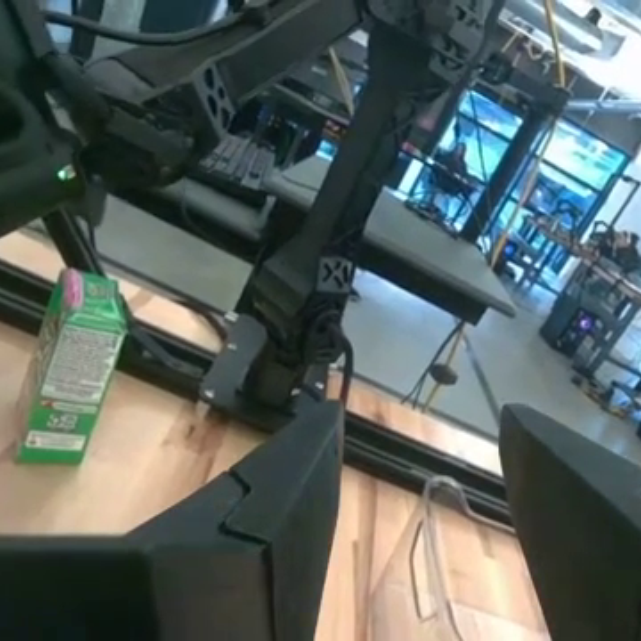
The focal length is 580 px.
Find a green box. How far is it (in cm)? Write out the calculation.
Position in the image: (86, 321)
Edges: (42, 462), (101, 277)
Apparent span = √((101 − 42)² + (462 − 277)²) = 194 px
Real span ≈ 13.6 cm
Distance from the camera = focal length × real span ÷ apparent span = 580 × 13.6 ÷ 194 = 40.7 cm
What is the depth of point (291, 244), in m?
0.520
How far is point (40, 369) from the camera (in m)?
0.388
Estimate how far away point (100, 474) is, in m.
0.425
